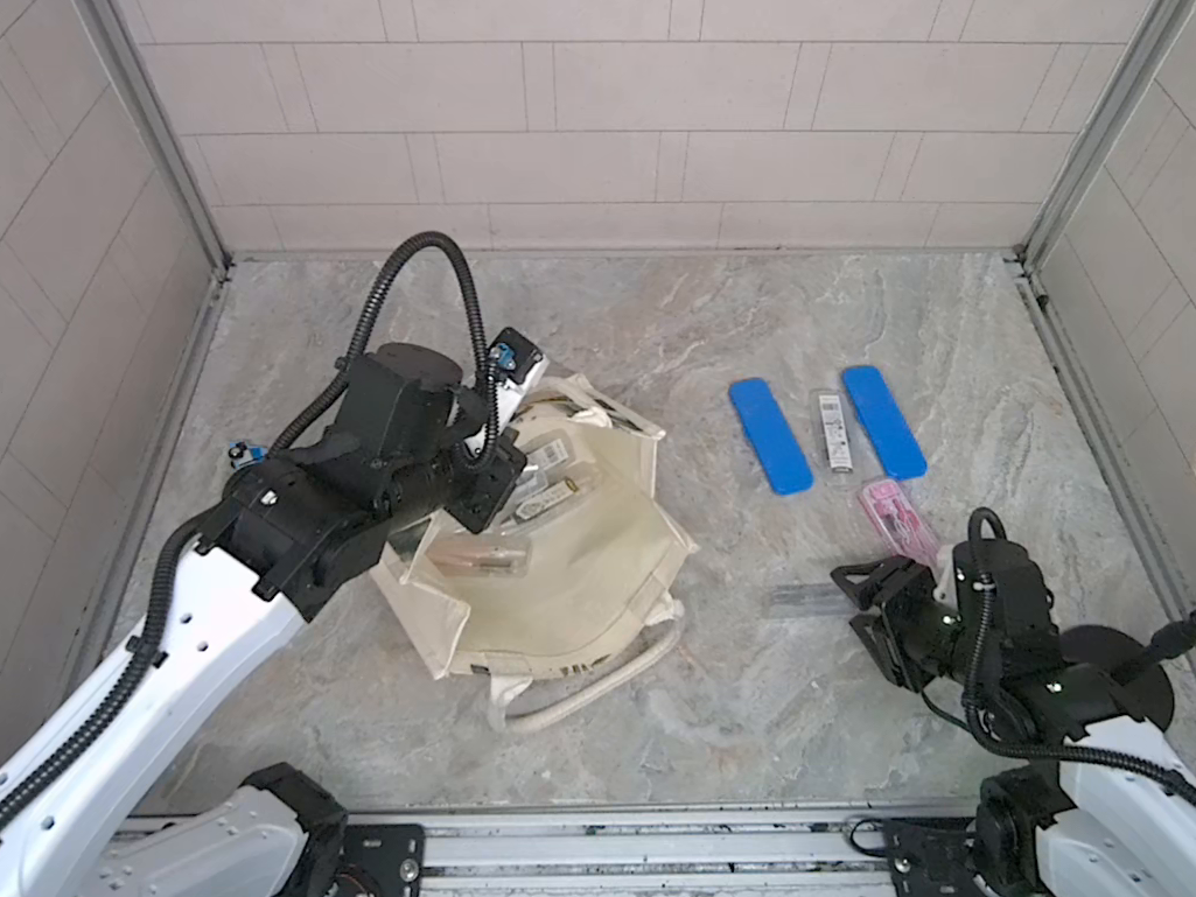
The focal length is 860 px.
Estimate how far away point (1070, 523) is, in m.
0.953
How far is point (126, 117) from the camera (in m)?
1.027
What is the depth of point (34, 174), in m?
0.871
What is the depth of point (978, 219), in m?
1.208
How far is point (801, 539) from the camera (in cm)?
93.9
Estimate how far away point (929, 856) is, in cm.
73.7
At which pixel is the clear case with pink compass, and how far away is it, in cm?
(455, 556), 88.2 cm
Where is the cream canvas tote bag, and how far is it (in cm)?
(568, 600), 83.2 cm
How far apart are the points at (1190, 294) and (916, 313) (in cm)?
30.3
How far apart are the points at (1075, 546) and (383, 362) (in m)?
0.801
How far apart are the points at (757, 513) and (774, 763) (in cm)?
25.4
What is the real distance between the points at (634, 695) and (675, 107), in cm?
67.6
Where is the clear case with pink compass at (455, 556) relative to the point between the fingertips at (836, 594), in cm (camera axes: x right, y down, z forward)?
-38.2, -2.8, 3.2
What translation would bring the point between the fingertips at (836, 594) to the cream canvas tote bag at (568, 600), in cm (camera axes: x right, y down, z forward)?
-26.4, 0.0, -1.9
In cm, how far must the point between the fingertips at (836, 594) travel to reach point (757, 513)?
13.3
